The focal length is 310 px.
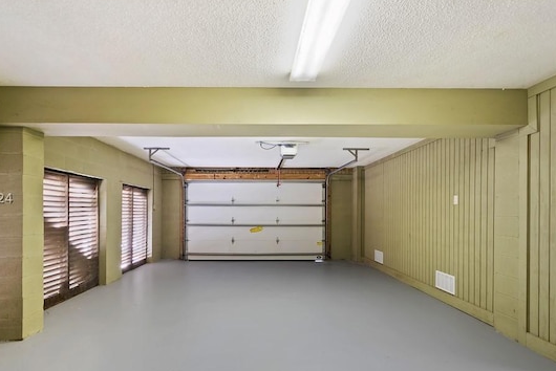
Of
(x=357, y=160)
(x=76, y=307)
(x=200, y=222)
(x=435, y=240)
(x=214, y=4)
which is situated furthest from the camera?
(x=200, y=222)

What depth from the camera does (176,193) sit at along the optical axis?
23.3 ft

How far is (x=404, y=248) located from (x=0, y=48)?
5338 mm

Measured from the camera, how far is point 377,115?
2.65m

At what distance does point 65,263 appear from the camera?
145 inches

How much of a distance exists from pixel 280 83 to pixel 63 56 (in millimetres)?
1503

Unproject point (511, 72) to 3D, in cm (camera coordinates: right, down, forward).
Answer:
(167, -81, 241)

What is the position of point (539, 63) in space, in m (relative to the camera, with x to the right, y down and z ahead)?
(1.77, -0.82, 2.29)

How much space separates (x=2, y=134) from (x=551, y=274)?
4543mm

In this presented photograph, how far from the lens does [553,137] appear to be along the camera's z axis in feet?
8.34

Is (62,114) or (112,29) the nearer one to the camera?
(112,29)

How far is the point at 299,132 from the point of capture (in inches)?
111

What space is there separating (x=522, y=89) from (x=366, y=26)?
183cm

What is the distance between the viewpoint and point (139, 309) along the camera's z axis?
11.2 ft

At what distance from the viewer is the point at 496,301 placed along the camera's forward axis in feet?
10.0

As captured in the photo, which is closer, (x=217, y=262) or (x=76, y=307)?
(x=76, y=307)

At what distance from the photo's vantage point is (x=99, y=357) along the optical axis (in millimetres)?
2267

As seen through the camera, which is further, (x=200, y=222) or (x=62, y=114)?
(x=200, y=222)

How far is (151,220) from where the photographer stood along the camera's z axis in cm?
646

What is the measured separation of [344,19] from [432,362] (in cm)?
245

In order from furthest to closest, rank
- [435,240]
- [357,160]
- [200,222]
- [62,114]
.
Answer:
[200,222]
[357,160]
[435,240]
[62,114]

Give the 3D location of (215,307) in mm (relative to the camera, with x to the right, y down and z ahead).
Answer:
(-741, 1439, 3588)

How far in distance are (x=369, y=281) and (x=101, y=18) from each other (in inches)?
193
